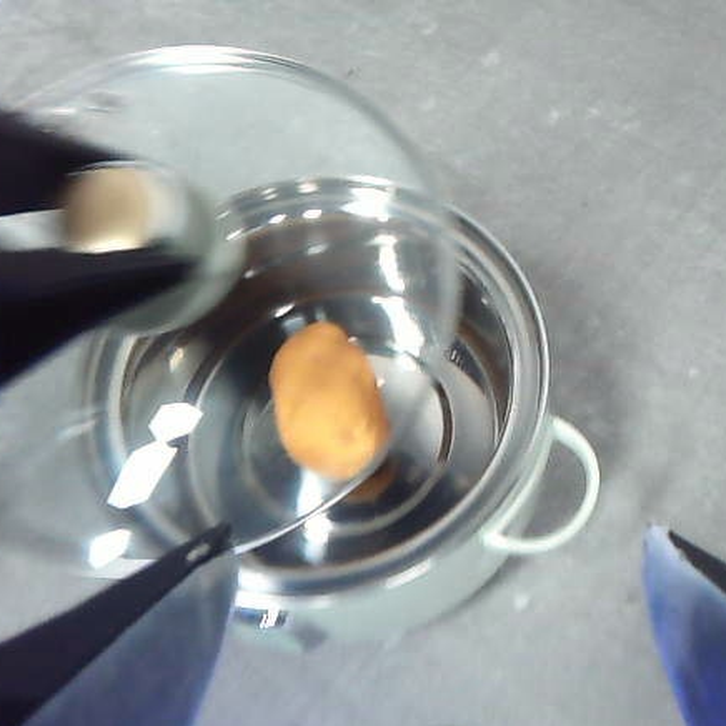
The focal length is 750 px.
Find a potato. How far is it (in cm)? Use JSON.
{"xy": [327, 402], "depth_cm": 40.5}
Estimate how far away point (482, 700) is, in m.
0.438
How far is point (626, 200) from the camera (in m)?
0.573
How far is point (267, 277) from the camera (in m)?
0.441
